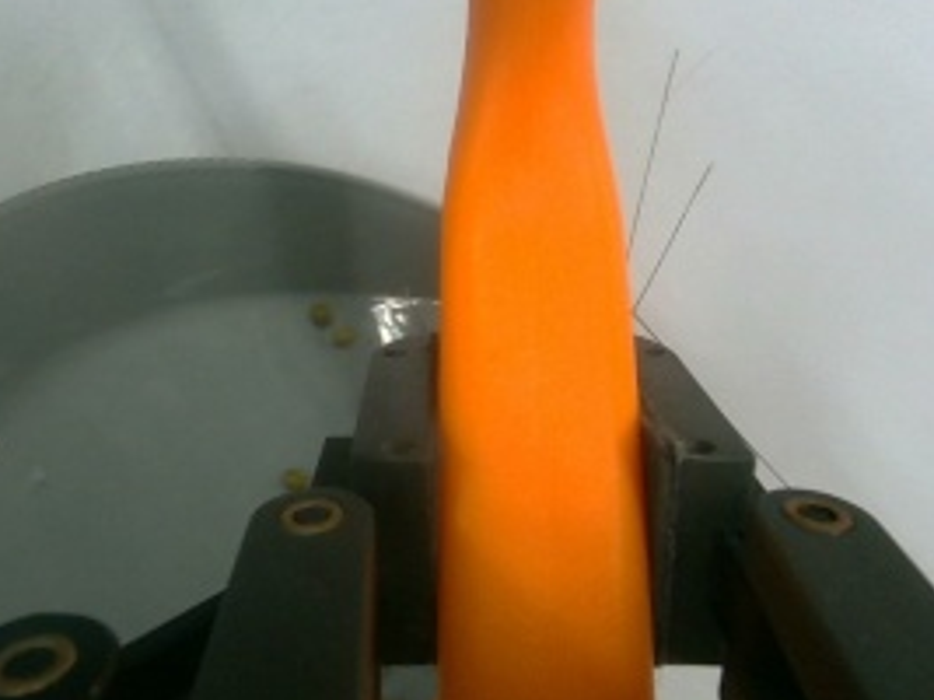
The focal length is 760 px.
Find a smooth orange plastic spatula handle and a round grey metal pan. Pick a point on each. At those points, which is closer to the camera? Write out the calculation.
Smooth orange plastic spatula handle: at (547, 607), depth ≈ 7.6 cm
Round grey metal pan: at (26, 418), depth ≈ 18.5 cm
Comparison: 7.6 < 18.5
Closer: smooth orange plastic spatula handle
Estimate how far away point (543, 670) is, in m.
0.074
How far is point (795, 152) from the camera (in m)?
0.216
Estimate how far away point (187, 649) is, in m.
0.066
